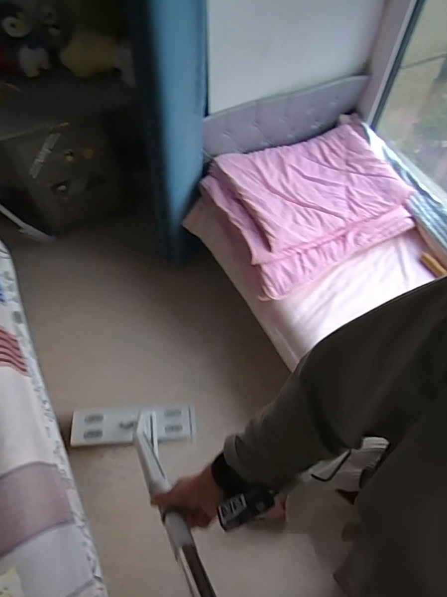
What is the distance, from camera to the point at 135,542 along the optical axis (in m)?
1.24

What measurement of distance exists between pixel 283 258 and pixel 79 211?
94.7cm

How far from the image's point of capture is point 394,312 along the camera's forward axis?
328 millimetres

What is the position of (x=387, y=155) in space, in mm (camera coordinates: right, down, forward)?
(593, -517, 1434)

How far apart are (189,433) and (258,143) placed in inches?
42.03

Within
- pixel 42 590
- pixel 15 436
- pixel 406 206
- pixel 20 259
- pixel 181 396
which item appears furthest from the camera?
pixel 20 259

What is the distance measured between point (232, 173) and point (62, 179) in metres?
0.72

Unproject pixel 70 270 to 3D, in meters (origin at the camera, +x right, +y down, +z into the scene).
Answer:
(-0.687, -0.124, 1.781)

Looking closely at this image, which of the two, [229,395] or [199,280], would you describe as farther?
[199,280]

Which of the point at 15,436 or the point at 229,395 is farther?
the point at 229,395

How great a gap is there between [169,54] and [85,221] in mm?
874

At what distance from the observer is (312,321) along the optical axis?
49.35 inches

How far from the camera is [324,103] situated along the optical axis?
4.768 feet

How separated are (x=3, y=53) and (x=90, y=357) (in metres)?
1.17

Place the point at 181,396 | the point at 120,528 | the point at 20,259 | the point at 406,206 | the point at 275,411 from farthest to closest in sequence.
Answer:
the point at 20,259
the point at 181,396
the point at 406,206
the point at 120,528
the point at 275,411

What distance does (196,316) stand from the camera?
178.6 cm

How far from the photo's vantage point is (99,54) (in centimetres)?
146.4

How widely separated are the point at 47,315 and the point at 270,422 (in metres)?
1.47

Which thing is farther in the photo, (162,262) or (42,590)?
(162,262)

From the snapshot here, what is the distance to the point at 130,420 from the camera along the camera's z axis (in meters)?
1.35

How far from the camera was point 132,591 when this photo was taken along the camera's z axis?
1.15 meters

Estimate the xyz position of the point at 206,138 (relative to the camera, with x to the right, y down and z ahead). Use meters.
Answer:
(-0.056, -0.539, 1.337)

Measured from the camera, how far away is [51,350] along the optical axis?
1.53 metres
